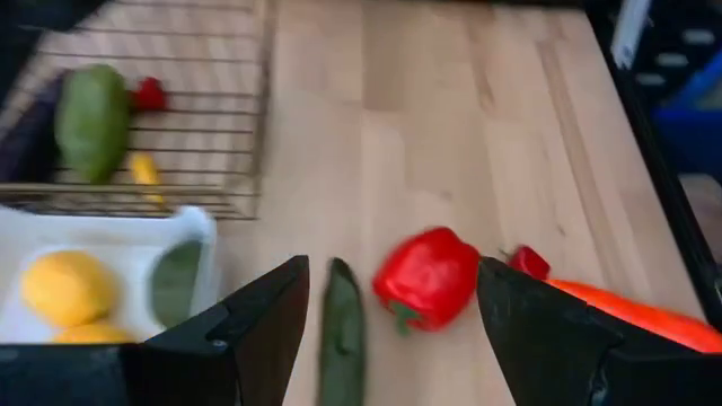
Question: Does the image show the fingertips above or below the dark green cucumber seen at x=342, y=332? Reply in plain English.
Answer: In the image, the fingertips are above the dark green cucumber seen at x=342, y=332.

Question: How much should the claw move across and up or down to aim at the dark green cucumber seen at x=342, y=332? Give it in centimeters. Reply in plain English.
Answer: 2.8 cm to the left and 13.5 cm down should do it.

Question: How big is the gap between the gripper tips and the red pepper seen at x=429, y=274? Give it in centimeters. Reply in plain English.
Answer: 17.1 cm, roughly.

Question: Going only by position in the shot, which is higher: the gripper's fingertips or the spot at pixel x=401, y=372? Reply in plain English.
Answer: In the shot, the gripper's fingertips appear higher than the spot at pixel x=401, y=372.

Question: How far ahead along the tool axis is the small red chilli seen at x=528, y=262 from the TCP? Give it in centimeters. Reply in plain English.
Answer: 19.7 cm more.

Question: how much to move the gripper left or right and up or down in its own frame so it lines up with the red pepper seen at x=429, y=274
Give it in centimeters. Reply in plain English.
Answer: To center the red pepper seen at x=429, y=274 on the tool axis, the gripper moves 3.8 cm to the right and 8.6 cm down.

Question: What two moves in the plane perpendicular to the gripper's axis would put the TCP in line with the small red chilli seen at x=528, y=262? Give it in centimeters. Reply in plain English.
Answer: Aligning the claw with the small red chilli seen at x=528, y=262 in the gripper's own frame takes 13.8 cm to the right and 10.5 cm down.

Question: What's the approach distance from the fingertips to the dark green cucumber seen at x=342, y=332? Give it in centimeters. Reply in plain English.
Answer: Something like 13.9 cm.

